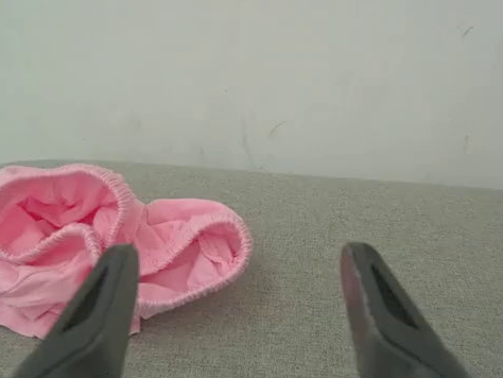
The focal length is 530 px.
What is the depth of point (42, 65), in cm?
63.9
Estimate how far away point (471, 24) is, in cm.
55.6
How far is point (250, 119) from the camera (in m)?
0.643
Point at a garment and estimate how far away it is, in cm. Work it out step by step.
Position in the image: (9, 242)
Edges: (31, 167), (34, 335)
Size in pixels = sqrt((34 - 31)**2 + (335 - 167)**2) = 168 px
Physical size ~ 9.8 cm
Depth = focal length * physical size / size in pixels = 530 * 9.8 / 168 = 30.9 cm
